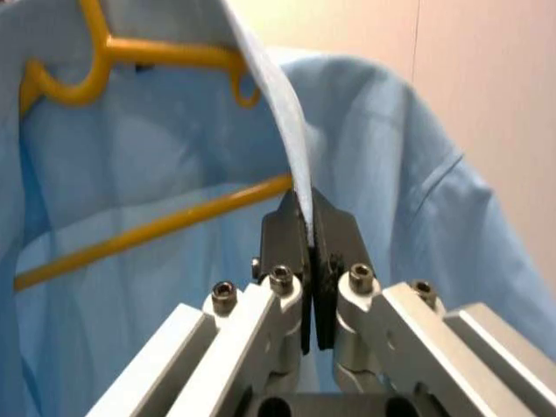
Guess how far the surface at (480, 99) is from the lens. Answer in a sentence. The camera is separated from the surface at (480, 99) by 0.537m.
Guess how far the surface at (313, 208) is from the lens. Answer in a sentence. The camera is separated from the surface at (313, 208) by 0.121m.
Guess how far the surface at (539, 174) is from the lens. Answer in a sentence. The camera is separated from the surface at (539, 174) by 0.477m.
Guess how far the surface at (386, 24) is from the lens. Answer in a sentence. The camera is separated from the surface at (386, 24) by 0.656m.
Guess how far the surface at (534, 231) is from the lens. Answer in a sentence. The camera is separated from the surface at (534, 231) by 0.473m.
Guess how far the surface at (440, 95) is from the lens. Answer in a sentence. The camera is separated from the surface at (440, 95) by 0.577m.
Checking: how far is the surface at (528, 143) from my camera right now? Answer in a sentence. The scene depth at the surface at (528, 143) is 0.490m.
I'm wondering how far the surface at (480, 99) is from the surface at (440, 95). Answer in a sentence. Taking depth into account, the surface at (440, 95) and the surface at (480, 99) are 0.068m apart.
